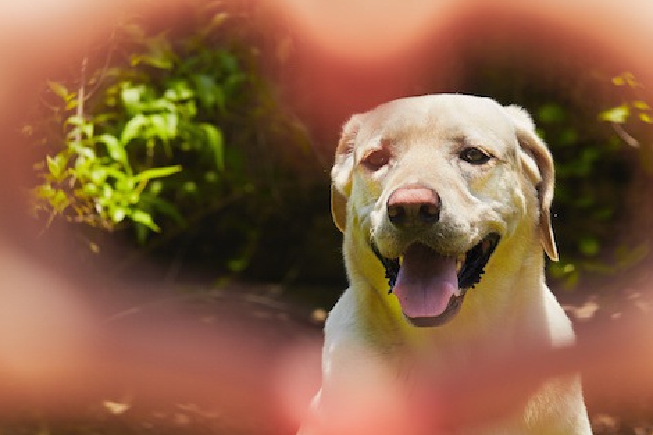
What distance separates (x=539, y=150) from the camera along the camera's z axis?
2968mm

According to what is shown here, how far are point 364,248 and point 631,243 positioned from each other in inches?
131

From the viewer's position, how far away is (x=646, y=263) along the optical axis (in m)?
5.68

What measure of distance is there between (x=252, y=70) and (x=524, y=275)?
7.86 ft

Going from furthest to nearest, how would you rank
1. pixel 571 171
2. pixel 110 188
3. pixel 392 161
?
pixel 571 171 > pixel 110 188 > pixel 392 161

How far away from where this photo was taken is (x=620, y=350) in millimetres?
2775

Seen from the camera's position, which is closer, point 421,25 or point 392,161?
point 392,161

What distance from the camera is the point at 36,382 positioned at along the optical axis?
208 inches

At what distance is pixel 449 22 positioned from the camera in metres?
4.70

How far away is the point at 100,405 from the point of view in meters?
5.72

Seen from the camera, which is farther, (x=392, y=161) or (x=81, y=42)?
(x=81, y=42)

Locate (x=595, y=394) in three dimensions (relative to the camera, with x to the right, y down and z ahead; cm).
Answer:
(107, 70, 540)

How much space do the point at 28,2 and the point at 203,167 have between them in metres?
2.80

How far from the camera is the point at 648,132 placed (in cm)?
489

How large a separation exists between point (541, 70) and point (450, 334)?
97.0 inches

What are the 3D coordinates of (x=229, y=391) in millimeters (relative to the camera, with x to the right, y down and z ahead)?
(-437, 788, 6234)

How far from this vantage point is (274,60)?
16.7 ft

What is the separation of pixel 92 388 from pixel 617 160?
7.96 feet

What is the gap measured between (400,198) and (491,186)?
30cm

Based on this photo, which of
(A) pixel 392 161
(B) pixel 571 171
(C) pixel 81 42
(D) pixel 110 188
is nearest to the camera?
(A) pixel 392 161

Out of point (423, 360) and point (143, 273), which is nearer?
point (423, 360)

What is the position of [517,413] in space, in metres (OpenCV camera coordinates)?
(0.40, 0.41, 2.86)

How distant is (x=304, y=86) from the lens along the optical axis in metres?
5.24
